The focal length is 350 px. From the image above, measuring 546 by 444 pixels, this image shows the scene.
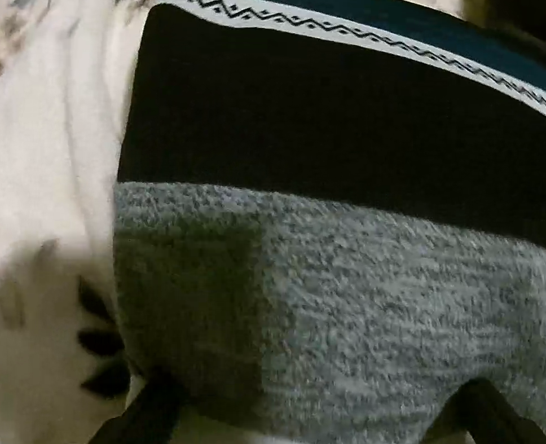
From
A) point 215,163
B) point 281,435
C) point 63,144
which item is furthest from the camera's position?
point 63,144

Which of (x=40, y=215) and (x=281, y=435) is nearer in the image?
(x=281, y=435)

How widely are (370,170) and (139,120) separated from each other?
0.301 feet

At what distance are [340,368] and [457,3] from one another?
0.29 m

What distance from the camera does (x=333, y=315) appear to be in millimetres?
100

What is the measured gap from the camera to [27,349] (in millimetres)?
114

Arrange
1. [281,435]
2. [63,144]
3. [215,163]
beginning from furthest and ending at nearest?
1. [63,144]
2. [215,163]
3. [281,435]

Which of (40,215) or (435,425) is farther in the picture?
(40,215)

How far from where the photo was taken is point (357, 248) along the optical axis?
0.350ft

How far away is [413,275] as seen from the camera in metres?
0.10

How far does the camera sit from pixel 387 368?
97mm

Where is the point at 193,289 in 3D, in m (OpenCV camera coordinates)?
(-0.025, 0.020, 0.105)

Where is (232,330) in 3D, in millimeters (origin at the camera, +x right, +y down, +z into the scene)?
(-13, 32, 100)

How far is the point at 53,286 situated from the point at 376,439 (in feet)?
0.46

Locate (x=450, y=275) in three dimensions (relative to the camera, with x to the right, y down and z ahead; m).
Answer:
(0.060, 0.017, 0.106)

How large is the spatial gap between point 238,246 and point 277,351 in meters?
0.03

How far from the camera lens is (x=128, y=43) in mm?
170

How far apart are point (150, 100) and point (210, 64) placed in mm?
28

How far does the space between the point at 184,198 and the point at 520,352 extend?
0.14 metres

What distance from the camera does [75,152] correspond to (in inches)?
5.68

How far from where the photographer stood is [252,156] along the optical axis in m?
0.12

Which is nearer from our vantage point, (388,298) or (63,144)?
(388,298)

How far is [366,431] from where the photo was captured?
94 mm
